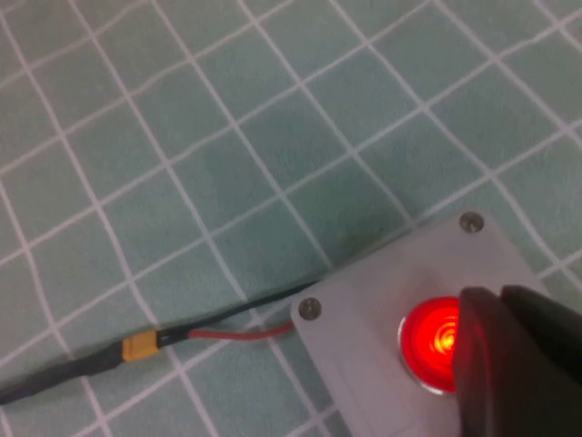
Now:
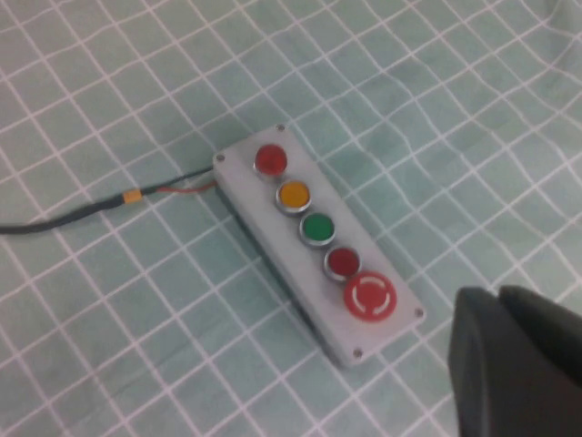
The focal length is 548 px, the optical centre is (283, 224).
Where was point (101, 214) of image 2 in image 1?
[84, 381]
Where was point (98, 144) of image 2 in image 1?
[99, 227]
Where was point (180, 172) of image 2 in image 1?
[242, 294]
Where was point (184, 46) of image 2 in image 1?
[269, 29]
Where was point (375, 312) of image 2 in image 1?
out of view
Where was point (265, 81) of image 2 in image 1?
[427, 87]
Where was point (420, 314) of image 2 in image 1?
out of view
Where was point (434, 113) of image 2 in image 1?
out of view
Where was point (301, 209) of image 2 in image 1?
out of view
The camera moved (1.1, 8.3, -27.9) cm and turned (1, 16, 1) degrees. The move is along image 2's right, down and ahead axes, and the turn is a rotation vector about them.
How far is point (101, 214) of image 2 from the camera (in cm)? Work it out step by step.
Match in image 1: (84, 381)
Lens distortion: small
Corrected for the turn = (84, 381) rotated by (-1, -16, -1) degrees = (-113, 423)
Parallax in x = -113 - 101 = -214 px
Pixels from centre = -113 - 283 = -396 px
Depth = (focal length · move right - pixels from centre · move ahead) / parallax = (548 · 1.1 - (-396) · (-27.9)) / (-214) = (602.8 - 11048.4) / (-214) = -10445.6 / (-214) = 48.8 cm
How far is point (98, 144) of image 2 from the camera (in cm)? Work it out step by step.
Match in image 1: (99, 227)
Lens distortion: small
Corrected for the turn = (99, 227) rotated by (-1, -16, -1) degrees = (-94, 243)
Parallax in x = -94 - 98 = -192 px
Pixels from centre = -94 - 283 = -377 px
Depth = (focal length · move right - pixels from centre · move ahead) / parallax = (548 · 1.1 - (-377) · (-27.9)) / (-192) = (602.8 - 10518.3) / (-192) = -9915.5 / (-192) = 51.6 cm
